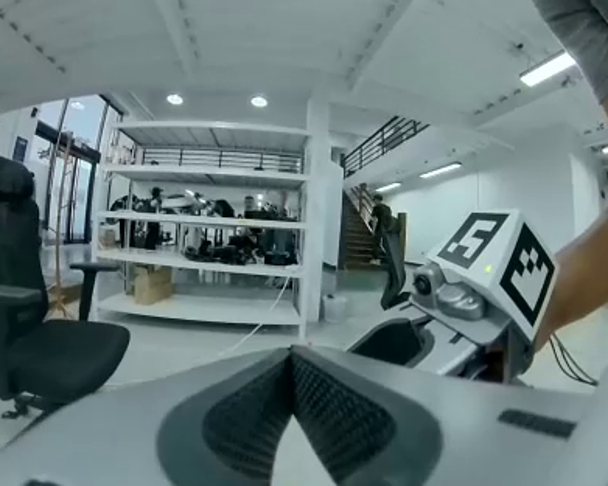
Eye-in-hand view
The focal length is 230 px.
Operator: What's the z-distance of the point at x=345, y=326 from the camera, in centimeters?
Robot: It's about 253.5 centimeters away.
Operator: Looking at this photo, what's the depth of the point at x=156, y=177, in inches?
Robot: Somewhere near 82.9 inches.
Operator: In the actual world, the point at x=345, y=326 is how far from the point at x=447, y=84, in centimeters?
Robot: Approximately 333.4 centimeters.
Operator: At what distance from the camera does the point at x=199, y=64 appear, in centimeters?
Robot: Depth: 231.4 centimeters.
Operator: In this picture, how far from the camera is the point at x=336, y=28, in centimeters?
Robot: 181.2 centimeters, roughly.
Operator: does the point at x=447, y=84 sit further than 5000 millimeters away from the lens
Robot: no
